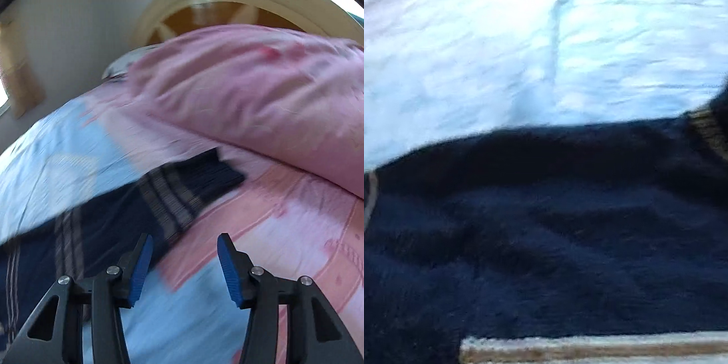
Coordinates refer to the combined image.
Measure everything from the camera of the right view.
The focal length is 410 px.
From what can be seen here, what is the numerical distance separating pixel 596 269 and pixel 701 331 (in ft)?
0.166

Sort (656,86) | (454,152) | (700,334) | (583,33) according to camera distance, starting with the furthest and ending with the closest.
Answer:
1. (583,33)
2. (656,86)
3. (454,152)
4. (700,334)

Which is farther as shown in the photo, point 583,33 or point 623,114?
point 583,33

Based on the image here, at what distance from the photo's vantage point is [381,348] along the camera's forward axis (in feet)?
0.461

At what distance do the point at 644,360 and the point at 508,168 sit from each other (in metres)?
0.127

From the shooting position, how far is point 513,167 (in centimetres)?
22.1

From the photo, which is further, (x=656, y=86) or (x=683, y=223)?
(x=656, y=86)

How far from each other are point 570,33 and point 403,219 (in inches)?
11.35

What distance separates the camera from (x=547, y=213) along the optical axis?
192 millimetres

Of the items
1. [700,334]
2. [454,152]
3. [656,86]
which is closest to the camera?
[700,334]

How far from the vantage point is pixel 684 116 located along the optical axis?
0.220m

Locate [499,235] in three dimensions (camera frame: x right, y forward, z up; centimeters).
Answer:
(-2.1, 18.4, -2.4)

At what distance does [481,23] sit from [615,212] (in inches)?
14.64

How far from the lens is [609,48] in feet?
1.201

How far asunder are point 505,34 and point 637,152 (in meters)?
0.265

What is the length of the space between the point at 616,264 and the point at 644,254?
0.045 ft

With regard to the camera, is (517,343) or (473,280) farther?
(473,280)

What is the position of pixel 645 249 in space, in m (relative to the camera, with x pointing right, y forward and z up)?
(0.043, 0.171, -0.028)

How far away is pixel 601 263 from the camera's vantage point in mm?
168

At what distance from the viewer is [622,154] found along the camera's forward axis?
0.717ft

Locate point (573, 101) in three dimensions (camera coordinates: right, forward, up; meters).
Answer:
(0.020, 0.286, 0.057)

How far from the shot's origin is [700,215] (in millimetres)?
185

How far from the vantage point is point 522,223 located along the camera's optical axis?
19.0 centimetres
